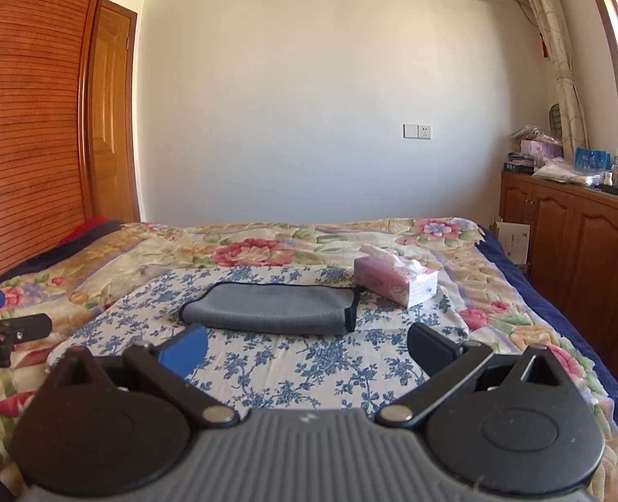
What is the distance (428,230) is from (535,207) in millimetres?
799

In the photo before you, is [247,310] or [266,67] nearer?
[247,310]

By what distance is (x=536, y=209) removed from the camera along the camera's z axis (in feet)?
4.047

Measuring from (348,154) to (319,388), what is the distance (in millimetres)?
1594

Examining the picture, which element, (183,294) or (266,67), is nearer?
(183,294)

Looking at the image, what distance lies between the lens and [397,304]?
541 millimetres

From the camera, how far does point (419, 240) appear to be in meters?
0.956

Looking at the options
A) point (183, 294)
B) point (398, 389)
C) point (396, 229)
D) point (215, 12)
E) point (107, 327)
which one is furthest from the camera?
point (215, 12)

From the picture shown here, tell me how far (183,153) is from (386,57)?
1444 millimetres

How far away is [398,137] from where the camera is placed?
1658mm

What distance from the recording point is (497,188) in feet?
5.396

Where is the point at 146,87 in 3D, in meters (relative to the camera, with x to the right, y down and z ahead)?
(-1.163, -1.181, 1.719)

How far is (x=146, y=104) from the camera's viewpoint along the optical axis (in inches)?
69.30

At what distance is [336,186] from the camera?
1804 mm

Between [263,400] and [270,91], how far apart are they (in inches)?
69.91

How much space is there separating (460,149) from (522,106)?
58.4cm

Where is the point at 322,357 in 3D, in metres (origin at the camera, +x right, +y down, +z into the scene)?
(0.019, 0.147, 0.402)

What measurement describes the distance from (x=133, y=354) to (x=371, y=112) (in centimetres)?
182.2

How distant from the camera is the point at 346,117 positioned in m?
1.664

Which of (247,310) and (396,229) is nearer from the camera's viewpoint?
(247,310)

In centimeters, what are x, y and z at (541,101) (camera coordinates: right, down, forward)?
(155.0, -100.5, 138.5)

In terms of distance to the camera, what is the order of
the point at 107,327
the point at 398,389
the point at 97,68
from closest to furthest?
the point at 398,389 < the point at 107,327 < the point at 97,68

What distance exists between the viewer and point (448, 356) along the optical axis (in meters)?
0.090
